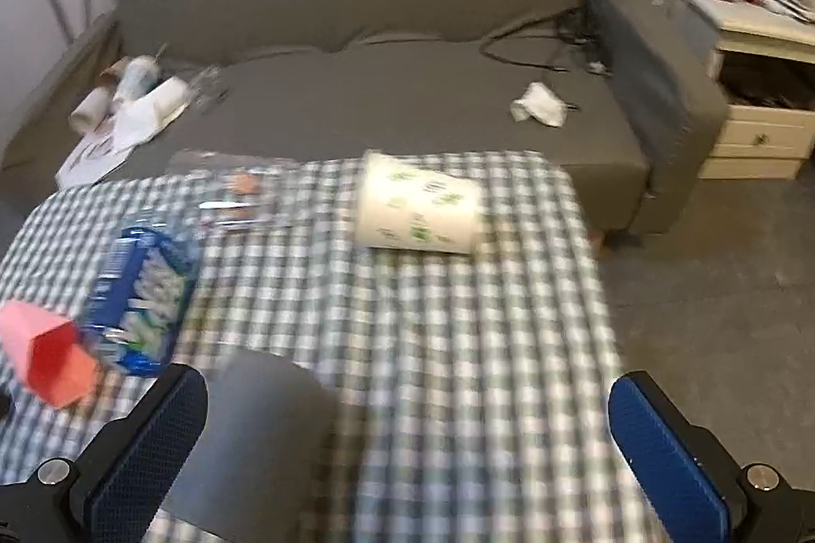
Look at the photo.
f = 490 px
[request] Tell me the width of the white paper cup at (408, 208) in the real world.
A) 0.033 meters
B) 0.056 meters
[reply] B) 0.056 meters
[request] How far does the white paper cup at (408, 208) extend at its longest?
A) 0.084 meters
B) 0.024 meters
C) 0.013 meters
D) 0.045 meters
[reply] A) 0.084 meters
[request] From this vantage point, how far off is the white paper cup at (408, 208)?
A) 0.223 meters
B) 0.324 meters
C) 0.153 meters
D) 0.471 meters
[reply] B) 0.324 meters
